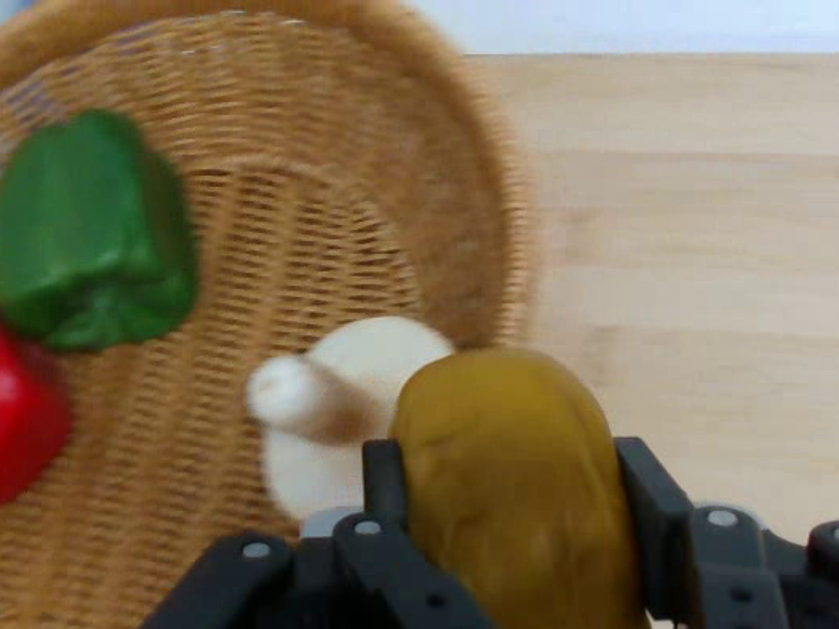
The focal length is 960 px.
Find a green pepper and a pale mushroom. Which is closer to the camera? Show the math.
Green pepper: at (91, 230), depth ~ 33.9 cm
Pale mushroom: at (341, 406), depth ~ 28.9 cm
Depths: 28.9 < 33.9
Closer: pale mushroom
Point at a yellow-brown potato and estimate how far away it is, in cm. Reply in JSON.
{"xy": [520, 487], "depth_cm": 17.0}
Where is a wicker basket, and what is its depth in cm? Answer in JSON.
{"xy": [219, 96], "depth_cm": 40.3}
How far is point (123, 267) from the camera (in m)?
0.340
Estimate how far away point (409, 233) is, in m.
0.379
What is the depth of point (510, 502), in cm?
16.9
